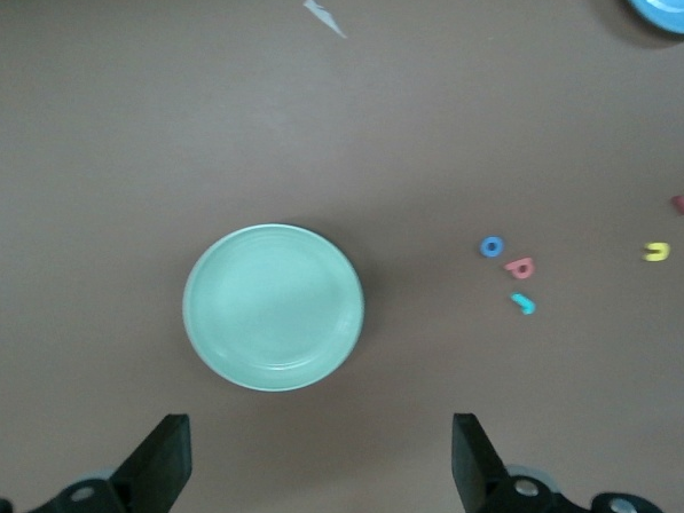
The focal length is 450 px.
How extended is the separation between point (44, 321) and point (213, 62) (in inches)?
13.70

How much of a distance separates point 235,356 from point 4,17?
41.8 centimetres

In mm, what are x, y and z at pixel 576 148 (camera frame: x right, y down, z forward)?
(277, -128, 516)

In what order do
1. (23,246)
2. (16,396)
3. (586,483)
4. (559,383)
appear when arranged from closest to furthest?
1. (23,246)
2. (16,396)
3. (559,383)
4. (586,483)

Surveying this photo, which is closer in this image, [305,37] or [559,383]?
[305,37]

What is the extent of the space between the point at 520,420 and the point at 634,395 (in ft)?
0.537

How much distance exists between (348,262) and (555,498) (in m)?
0.401

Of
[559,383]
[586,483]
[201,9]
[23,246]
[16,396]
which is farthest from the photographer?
[586,483]

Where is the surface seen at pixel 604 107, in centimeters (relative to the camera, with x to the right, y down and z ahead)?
(30.7, -17.5, 50.8)

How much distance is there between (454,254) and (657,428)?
1.319 ft

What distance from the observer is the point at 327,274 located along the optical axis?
516mm

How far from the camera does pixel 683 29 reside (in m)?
0.480

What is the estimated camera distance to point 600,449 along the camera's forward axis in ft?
2.003

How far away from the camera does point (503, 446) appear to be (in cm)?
59.6

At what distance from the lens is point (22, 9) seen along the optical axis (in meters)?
0.441

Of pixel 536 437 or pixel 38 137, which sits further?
pixel 536 437

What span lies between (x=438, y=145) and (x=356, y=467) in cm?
42.3

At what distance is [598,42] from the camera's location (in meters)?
0.492

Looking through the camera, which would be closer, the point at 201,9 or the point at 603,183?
the point at 201,9

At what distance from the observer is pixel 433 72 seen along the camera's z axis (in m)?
0.485

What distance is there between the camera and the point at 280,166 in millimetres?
494

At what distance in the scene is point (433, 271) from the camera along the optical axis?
534 millimetres

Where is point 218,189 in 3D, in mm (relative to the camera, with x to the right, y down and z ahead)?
(-137, -74, 493)
